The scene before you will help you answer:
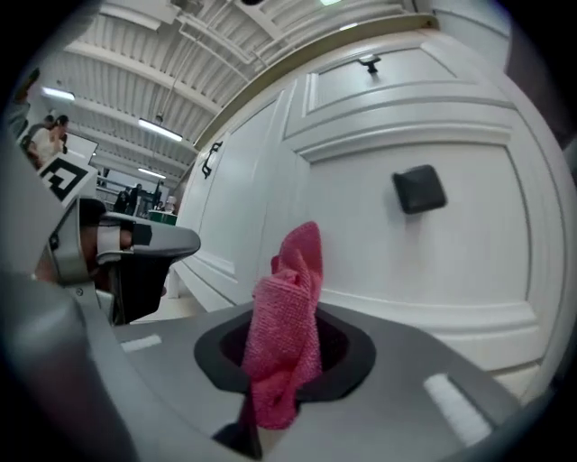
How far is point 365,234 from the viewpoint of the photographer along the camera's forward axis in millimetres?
91

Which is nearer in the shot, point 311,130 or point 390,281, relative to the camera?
point 390,281

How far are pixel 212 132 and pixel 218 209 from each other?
0.494 metres

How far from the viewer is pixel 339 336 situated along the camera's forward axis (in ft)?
0.200

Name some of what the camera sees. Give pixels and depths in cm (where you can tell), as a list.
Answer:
- pink cloth (290, 311): 7.0 cm
- white sink cabinet (361, 217): 9.5 cm
- black knob (419, 190)

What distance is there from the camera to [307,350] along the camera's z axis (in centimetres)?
6.4

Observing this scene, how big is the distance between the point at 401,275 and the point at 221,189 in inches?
12.40

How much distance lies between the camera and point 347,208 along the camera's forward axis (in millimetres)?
102

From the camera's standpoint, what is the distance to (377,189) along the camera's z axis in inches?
3.56

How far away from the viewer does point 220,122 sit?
0.420m

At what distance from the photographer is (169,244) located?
4.33 inches

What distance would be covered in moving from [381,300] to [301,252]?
0.218 ft

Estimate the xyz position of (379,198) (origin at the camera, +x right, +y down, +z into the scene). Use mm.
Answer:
(66, -25, 89)

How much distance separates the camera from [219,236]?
22.3cm

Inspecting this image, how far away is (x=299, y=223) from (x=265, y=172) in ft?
0.313

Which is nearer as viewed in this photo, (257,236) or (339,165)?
(339,165)

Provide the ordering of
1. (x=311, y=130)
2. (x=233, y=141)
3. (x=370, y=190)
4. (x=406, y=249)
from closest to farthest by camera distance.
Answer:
1. (x=406, y=249)
2. (x=370, y=190)
3. (x=311, y=130)
4. (x=233, y=141)

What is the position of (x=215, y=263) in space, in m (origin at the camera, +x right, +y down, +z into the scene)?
(-0.128, 0.053, 0.212)
